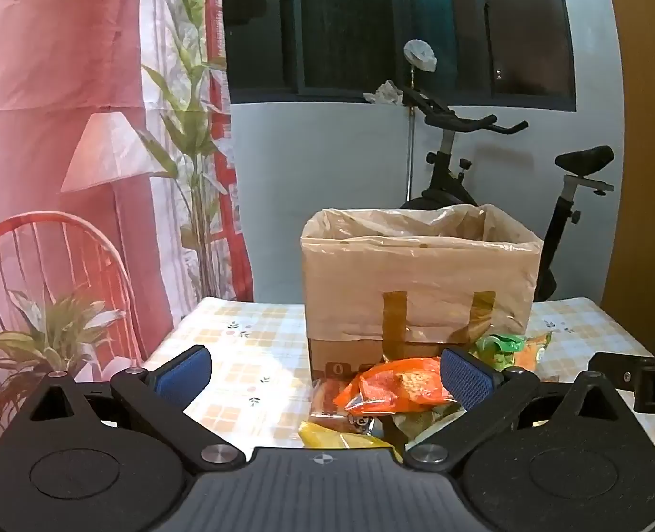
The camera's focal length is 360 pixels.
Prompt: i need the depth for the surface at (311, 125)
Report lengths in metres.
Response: 1.436 m

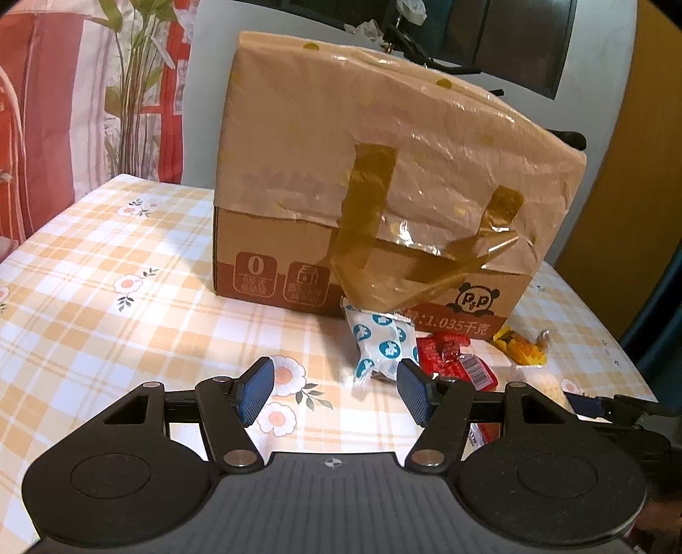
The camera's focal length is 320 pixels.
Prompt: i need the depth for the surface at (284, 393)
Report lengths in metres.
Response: 0.216 m

